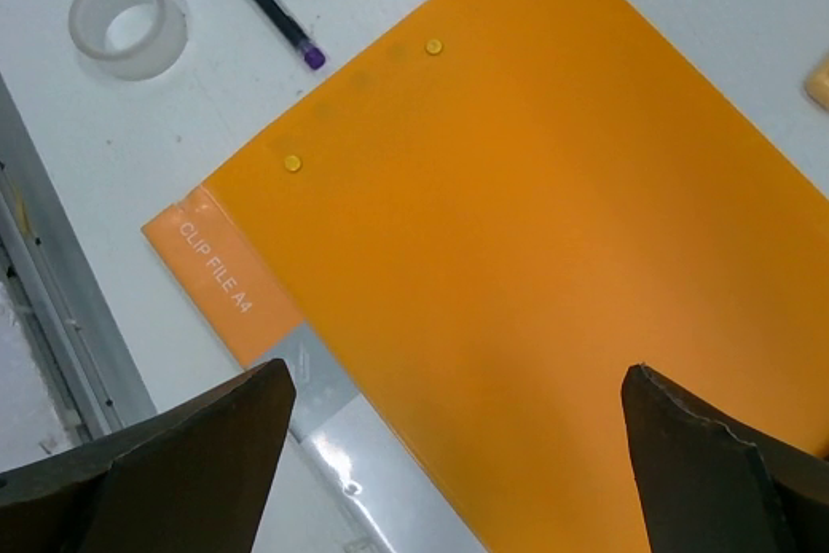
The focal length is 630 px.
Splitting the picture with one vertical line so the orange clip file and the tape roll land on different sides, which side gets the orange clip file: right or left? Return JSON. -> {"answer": "right"}
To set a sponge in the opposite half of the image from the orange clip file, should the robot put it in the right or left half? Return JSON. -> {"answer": "left"}
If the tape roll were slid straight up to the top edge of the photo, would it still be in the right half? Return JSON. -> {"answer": "no"}
